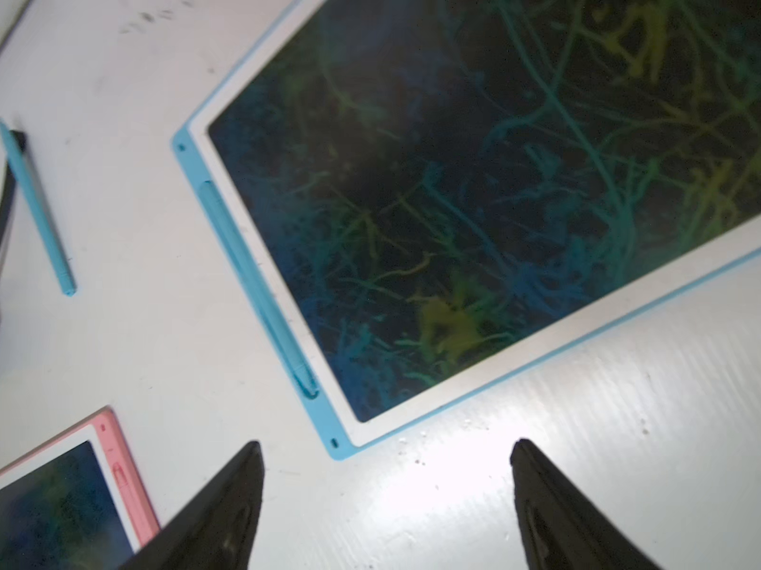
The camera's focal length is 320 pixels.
Operator: how far do I still have to push forward to be even with the blue-framed tablet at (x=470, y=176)
In centimetres, please. Number only.
Robot: 7.7
Operator: Sideways move to line up with the blue-framed tablet, please. In centimetres, please.
Robot: 3.7 to the right
Operator: Find: distance between gripper tips and the blue stylus. In centimetres, please. Number only.
Robot: 31.1
Operator: How much up or down, in gripper terms, separates the jaws' aim from the blue-framed tablet in centimetres?
Robot: 6.4 up
